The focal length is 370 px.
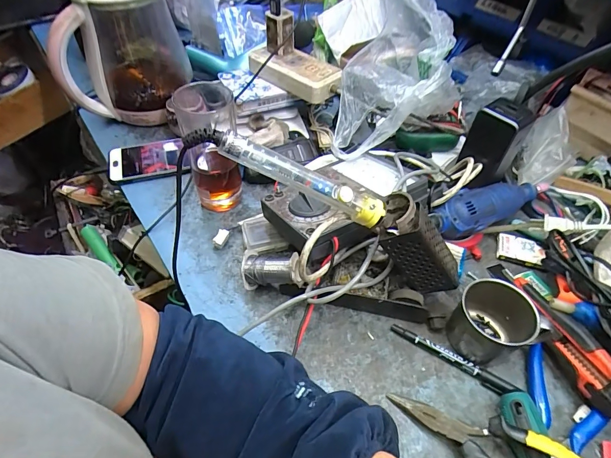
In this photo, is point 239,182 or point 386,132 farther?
point 239,182

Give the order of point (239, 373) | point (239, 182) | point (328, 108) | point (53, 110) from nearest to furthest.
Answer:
point (239, 373) → point (239, 182) → point (328, 108) → point (53, 110)

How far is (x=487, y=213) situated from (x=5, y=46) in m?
1.194

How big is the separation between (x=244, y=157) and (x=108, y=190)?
1.480ft

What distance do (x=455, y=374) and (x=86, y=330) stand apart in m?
0.328

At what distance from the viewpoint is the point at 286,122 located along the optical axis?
23.13 inches

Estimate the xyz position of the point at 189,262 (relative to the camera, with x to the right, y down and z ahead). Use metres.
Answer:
(-0.139, 0.041, 0.438)

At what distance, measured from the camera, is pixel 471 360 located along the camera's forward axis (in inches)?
14.37

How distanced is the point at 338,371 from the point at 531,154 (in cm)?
41.6

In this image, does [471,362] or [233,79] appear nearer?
[471,362]

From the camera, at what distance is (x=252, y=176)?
0.516m

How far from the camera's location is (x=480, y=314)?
0.405 m

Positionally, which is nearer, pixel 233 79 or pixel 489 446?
pixel 489 446

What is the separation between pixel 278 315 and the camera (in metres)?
0.397

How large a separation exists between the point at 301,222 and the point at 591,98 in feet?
1.534

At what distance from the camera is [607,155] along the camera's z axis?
54.6 centimetres

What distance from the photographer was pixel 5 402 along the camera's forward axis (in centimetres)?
17.4

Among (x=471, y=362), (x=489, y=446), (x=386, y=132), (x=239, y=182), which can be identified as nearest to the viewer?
(x=489, y=446)

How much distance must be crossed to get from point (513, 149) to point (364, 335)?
0.295 meters

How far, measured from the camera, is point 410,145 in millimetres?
537

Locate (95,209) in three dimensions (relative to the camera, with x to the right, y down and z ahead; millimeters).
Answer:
(-347, -32, 605)

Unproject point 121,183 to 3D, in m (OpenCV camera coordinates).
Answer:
(-0.258, -0.064, 0.514)

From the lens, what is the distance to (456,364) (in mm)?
366
